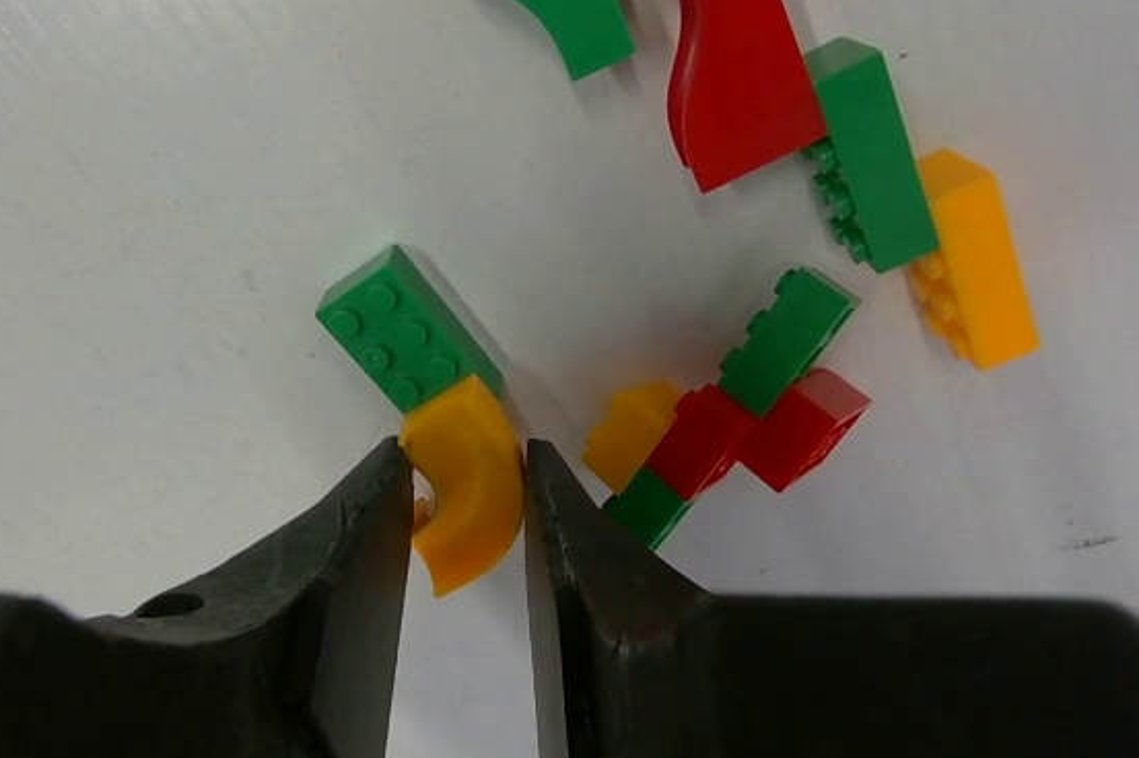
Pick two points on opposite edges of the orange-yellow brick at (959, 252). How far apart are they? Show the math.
True span ≈ 3.5 cm
Edges: (933, 152), (989, 367)
Span in the image = √((989 − 933)² + (367 − 152)²) = 222 px
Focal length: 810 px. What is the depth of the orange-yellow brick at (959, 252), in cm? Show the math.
Depth = focal length × true span / span in the image = 810 × 3.5 / 222 = 12.8 cm
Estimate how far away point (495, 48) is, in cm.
12.3
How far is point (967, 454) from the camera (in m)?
0.154
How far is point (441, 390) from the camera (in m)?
0.139
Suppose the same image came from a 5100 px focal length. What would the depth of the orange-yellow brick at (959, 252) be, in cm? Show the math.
Depth = focal length × true span / span in the image = 5100 × 3.5 / 222 = 80.4 cm
